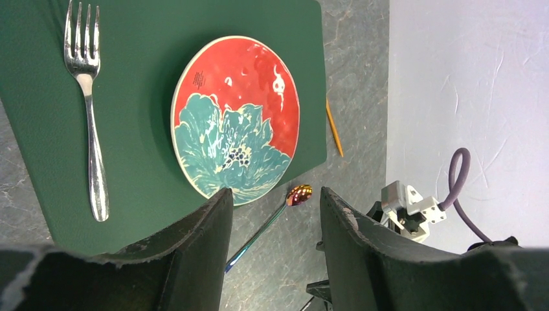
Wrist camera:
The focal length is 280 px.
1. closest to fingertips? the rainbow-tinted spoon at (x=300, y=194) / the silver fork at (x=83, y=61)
The silver fork.
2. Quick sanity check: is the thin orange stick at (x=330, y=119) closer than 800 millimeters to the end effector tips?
Yes.
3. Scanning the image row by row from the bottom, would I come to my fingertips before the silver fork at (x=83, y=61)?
Yes.
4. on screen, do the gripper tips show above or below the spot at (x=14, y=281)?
Above.
